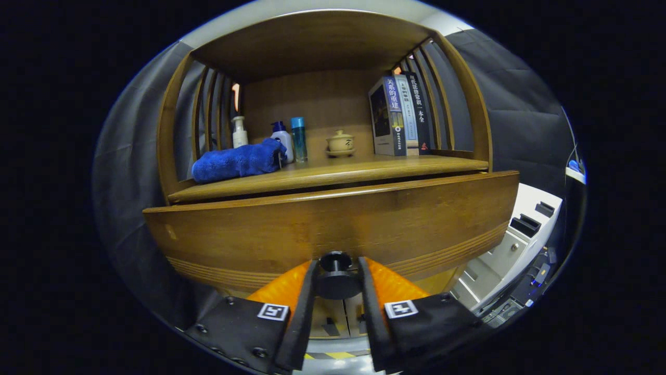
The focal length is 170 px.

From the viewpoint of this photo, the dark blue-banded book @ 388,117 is 362 millimetres away.
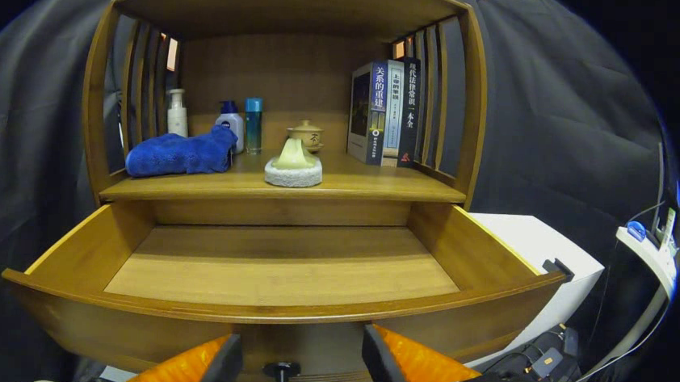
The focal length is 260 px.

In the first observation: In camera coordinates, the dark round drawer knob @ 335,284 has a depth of 110 millimetres.
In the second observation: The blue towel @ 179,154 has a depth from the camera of 350 millimetres.
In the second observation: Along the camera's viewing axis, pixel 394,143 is 522 millimetres out.
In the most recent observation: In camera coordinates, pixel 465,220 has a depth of 330 millimetres.
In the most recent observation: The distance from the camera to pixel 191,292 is 261 millimetres.
